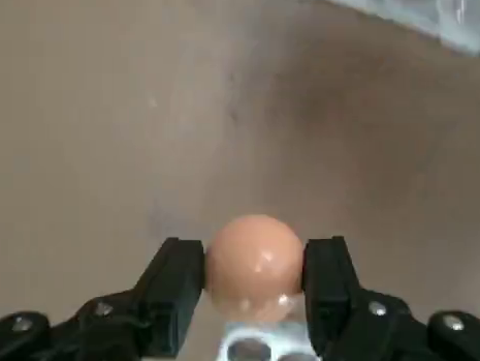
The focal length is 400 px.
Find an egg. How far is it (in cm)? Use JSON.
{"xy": [253, 268], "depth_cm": 12.3}
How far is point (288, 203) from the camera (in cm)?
36.0
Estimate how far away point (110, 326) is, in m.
0.090
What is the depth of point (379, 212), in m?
0.366
